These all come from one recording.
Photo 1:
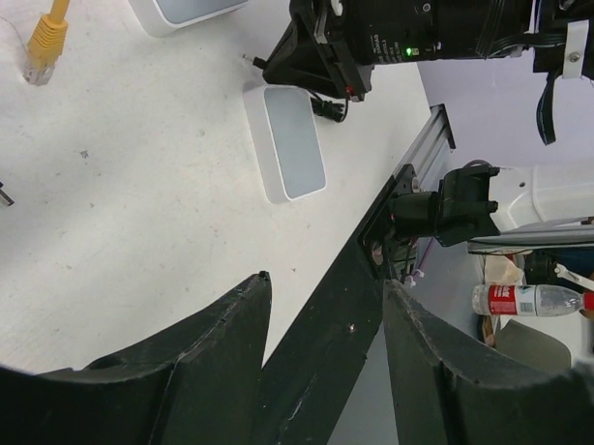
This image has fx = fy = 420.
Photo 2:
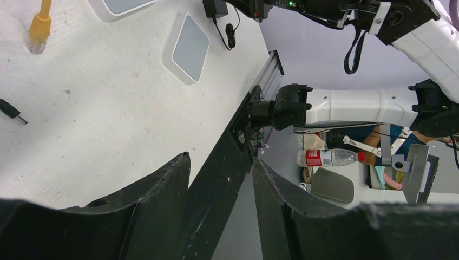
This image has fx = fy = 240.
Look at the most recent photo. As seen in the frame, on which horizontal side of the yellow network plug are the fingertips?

Right.

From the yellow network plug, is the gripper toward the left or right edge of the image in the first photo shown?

Right.

